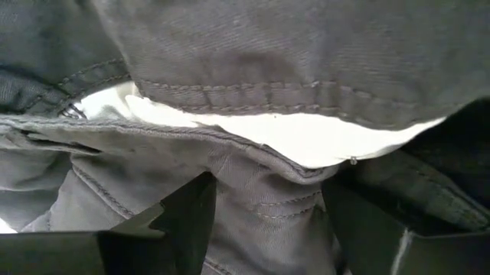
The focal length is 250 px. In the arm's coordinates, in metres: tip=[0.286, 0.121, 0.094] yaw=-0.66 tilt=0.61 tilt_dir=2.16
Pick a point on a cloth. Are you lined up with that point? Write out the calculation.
Cloth: pixel (263, 202)
Spot straight below the gripper: (270, 180)
Offset right in the picture ~ 0.004 m
Offset up in the picture ~ -0.004 m
Picture right, in the arm's axes = (cos(yaw), sin(yaw)) = (cos(-0.66), sin(-0.66)) = (0.790, -0.613)
Picture up, in the arm's axes = (-sin(yaw), cos(yaw)) = (0.613, 0.790)
Move = offset right * picture right + offset up * picture up = 0.004 * (0.790, -0.613) + (-0.004) * (0.613, 0.790) = (0.001, -0.006) m
Target = tip + move = (0.286, 0.121) + (0.001, -0.006) = (0.287, 0.115) m
Distance to move = sqrt(0.001**2 + (-0.006)**2) = 0.006 m
Lined up (within 0.02 m)? 0.006 < 0.02, so yes
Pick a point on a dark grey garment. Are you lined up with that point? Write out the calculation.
Dark grey garment: pixel (253, 69)
Spot straight below the gripper: (270, 180)
Offset right in the picture ~ 0.015 m, ignoring height (the point only appears left of the landing spot because of the viewpoint)
Offset up in the picture ~ 0.044 m
Picture right, in the arm's axes = (cos(yaw), sin(yaw)) = (cos(-0.66), sin(-0.66)) = (0.790, -0.613)
Picture up, in the arm's axes = (-sin(yaw), cos(yaw)) = (0.613, 0.790)
Move = offset right * picture right + offset up * picture up = 0.015 * (0.790, -0.613) + 0.044 * (0.613, 0.790) = (0.039, 0.026) m
Target = tip + move = (0.286, 0.121) + (0.039, 0.026) = (0.325, 0.147) m
Distance to move = sqrt(0.039**2 + 0.026**2) = 0.047 m
Lined up (within 0.02 m)? 0.047 >= 0.02, so no
